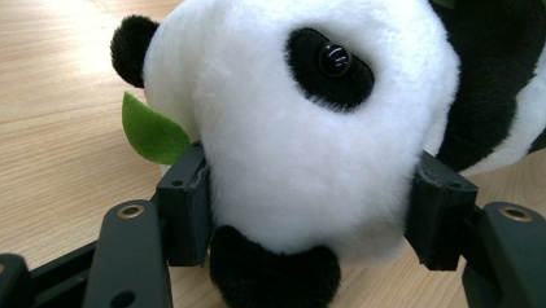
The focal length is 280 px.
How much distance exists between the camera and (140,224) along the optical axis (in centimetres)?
6.3

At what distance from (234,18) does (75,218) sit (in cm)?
10.9

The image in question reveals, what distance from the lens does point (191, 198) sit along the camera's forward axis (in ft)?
0.227

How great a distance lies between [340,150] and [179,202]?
0.149ft

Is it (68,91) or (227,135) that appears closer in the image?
(227,135)

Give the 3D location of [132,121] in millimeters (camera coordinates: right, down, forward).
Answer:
(-55, -13, 110)

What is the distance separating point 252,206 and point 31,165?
12.1cm

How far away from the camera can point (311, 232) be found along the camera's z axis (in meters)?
0.076

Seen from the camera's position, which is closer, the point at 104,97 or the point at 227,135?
the point at 227,135

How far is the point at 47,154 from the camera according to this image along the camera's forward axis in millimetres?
135

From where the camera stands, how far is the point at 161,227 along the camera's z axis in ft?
0.222

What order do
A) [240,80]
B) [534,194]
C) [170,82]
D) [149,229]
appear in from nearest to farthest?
[149,229] → [240,80] → [170,82] → [534,194]

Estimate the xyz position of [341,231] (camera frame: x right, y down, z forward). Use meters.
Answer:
(0.018, 0.021, 0.076)

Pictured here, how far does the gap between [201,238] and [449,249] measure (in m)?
0.064

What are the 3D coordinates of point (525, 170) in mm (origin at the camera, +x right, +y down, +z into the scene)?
(210, 13, 232)

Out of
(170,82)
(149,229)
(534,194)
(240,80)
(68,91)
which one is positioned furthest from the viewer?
(534,194)

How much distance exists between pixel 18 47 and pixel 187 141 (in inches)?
6.13

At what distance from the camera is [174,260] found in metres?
0.074

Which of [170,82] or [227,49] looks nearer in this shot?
[227,49]

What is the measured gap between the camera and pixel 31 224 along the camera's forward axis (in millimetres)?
116

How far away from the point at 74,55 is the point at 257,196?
178 millimetres

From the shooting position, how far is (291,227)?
75 mm

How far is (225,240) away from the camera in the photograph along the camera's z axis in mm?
79
